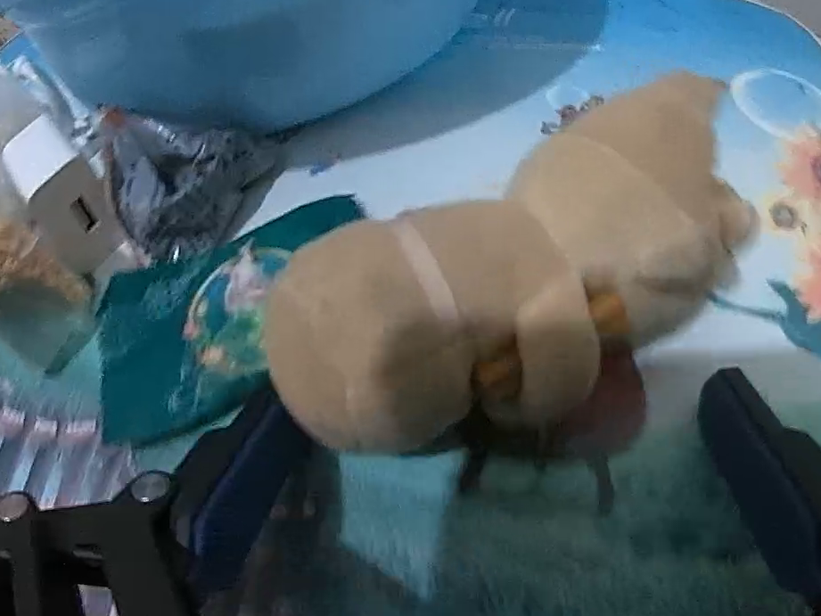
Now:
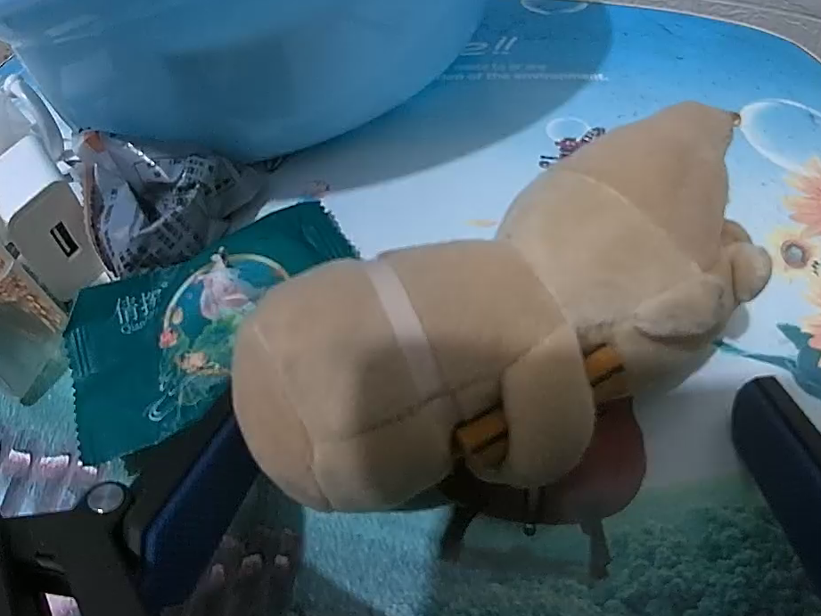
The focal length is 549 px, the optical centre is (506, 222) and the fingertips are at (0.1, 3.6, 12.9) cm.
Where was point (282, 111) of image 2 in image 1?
[294, 85]
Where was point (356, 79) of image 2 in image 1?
[364, 52]
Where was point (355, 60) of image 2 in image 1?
[363, 34]
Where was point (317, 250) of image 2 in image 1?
[335, 215]
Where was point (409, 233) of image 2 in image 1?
[422, 195]
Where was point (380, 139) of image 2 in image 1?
[388, 109]
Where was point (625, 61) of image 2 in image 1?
[620, 32]
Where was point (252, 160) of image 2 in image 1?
[267, 132]
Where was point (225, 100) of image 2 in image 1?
[239, 74]
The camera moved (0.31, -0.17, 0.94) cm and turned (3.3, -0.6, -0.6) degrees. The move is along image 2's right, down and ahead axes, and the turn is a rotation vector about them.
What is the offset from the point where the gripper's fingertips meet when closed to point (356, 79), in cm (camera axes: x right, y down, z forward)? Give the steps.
In image 1: (364, 52)
Lens distortion: small
Without the rotation = (364, 52) rotated by (-3.3, 0.6, 0.6) degrees = (374, 85)
Shift in x = 374 - 356 = 18 px
Pixels from centre = 374 - 506 = -132 px
Depth = (focal length * move right - pixels from centre * move ahead) / shift = (549 * 0.31 - (-132) * 0.94) / 18 = (170.19 - (-124.08)) / 18 = 294.27 / 18 = 16.3 cm
Right of the camera: about -4.7 cm
Down from the camera: about -4.5 cm
From the fingertips = (right, down, depth) - fingertips = (-4.7, -4.5, 16.3) - (0.1, 3.6, 12.9) = (-4.8, -8.1, 3.4) cm
Between the fingers? no
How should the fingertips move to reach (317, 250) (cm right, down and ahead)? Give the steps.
In image 1: (335, 215)
Lens distortion: small
Without the rotation = (335, 215) rotated by (-3.3, 0.6, 0.6) degrees = (341, 245)
Shift in x = 341 - 317 = 24 px
Pixels from centre = 341 - 506 = -165 px
Depth = (focal length * move right - pixels from centre * move ahead) / shift = (549 * 0.31 - (-165) * 0.94) / 24 = (170.19 - (-155.1)) / 24 = 325.29 / 24 = 13.6 cm
Right of the camera: about -4.8 cm
Down from the camera: about 0.7 cm
From the fingertips = (right, down, depth) - fingertips = (-4.8, 0.7, 13.6) - (0.1, 3.6, 12.9) = (-4.9, -2.9, 0.7) cm
Between the fingers? no
